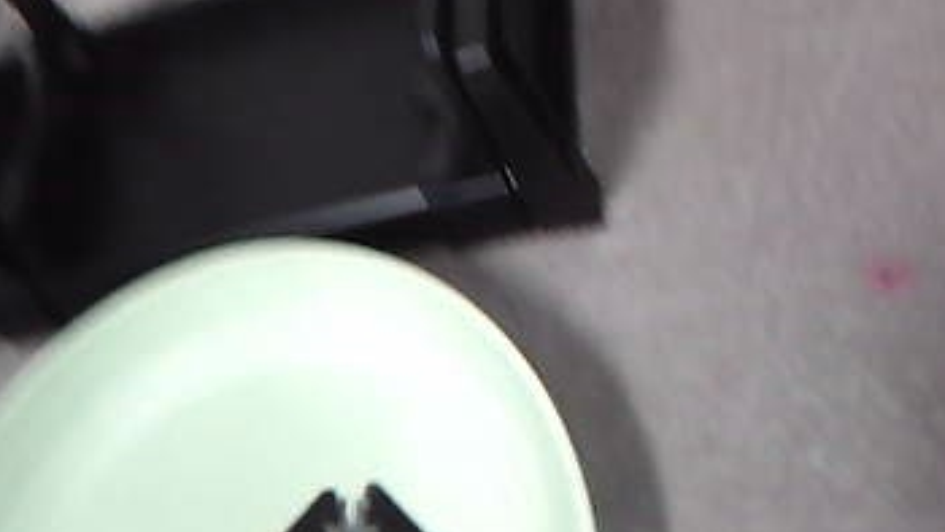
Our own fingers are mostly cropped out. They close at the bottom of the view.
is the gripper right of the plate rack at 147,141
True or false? true
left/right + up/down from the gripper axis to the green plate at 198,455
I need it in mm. In the gripper's frame, pointing the fingers straight at the green plate at 198,455 calls for a shift of 44mm left and 100mm down.
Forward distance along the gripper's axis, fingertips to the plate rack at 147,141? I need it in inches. Ignoring sideways offset, the plate rack at 147,141 is ahead of the fingertips along the gripper's pointing direction by 11.3in.
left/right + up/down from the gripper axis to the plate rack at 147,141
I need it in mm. The sideways and vertical offset from the gripper's axis to the plate rack at 147,141 is 69mm left and 31mm down.
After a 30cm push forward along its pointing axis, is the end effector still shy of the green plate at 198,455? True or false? false
